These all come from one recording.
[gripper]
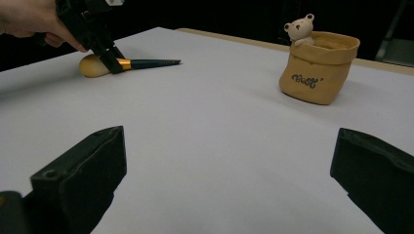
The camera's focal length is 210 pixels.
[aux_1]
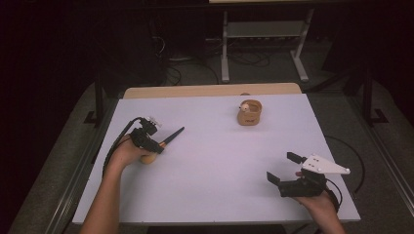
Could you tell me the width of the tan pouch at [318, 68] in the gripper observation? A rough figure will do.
72 mm.
